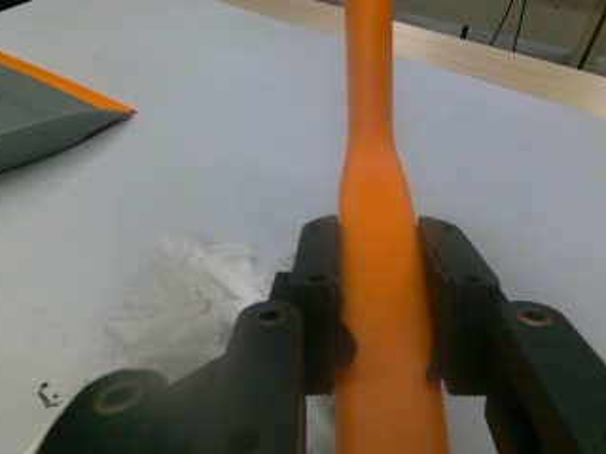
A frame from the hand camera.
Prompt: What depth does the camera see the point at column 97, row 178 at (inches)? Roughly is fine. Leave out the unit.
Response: 10

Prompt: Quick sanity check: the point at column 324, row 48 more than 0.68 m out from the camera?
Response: no

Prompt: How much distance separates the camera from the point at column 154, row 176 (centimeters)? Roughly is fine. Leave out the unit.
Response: 24

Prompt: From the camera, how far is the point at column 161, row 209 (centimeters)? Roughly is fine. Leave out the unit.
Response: 22

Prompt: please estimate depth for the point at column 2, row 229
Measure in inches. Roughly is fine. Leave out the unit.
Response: 9

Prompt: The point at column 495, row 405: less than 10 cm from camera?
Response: yes

